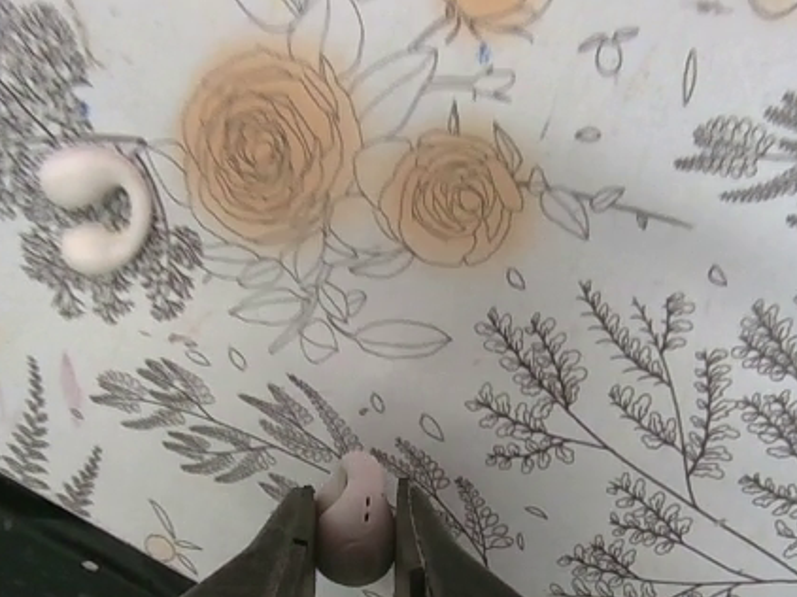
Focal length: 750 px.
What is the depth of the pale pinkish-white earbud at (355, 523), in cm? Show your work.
Real size ≈ 2.6 cm
Endpoints: (355, 452), (355, 586)
Size in the image = 586 - 452 = 134 px
Depth = focal length × real size / size in the image = 750 × 2.6 / 134 = 14.6 cm
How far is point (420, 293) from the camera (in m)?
0.16
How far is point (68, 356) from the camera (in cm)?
18.5
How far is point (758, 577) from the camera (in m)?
0.15
